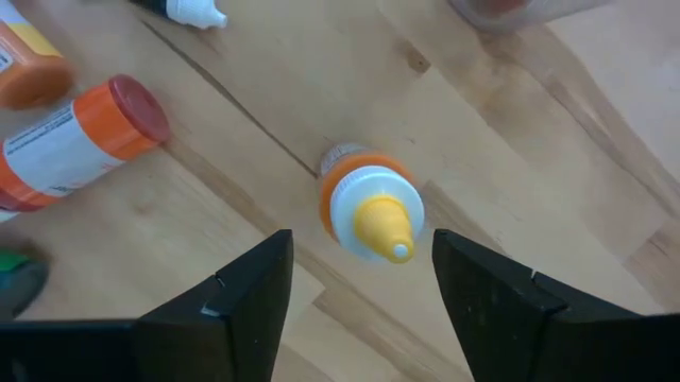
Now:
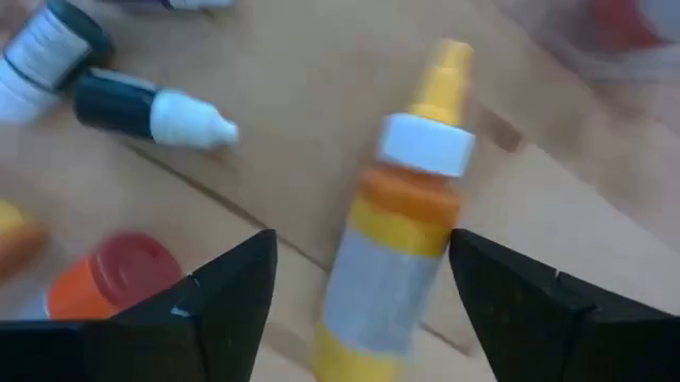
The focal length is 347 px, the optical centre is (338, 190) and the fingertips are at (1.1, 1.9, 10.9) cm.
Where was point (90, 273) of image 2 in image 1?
[110, 91]
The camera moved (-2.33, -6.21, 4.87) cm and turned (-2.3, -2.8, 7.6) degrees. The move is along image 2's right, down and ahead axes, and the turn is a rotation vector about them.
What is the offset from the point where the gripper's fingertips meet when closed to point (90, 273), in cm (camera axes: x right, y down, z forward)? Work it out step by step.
Match in image 1: (110, 91)
Lens distortion: small
With the camera's turn undone = (110, 91) rotated by (2.3, 2.8, -7.6) degrees = (120, 109)
Shift in y = 109 - 273 = -164 px
Pixels from centre = 109 - 190 = -81 px
Depth = (focal length * move down - pixels from centre * move ahead) / shift = (347 * (-6.21) - (-81) * 4.87) / (-164) = (-2154.87 - (-394.47)) / (-164) = -1760.4 / (-164) = 10.7 cm
Right of the camera ~ -7.8 cm
Down from the camera ~ 2.6 cm
From the fingertips = (right, down, depth) - fingertips = (-7.8, 2.6, 10.7) - (1.1, 1.9, 10.9) = (-8.9, 0.7, -0.2) cm
If I closed now, would that point be between the fingertips? no
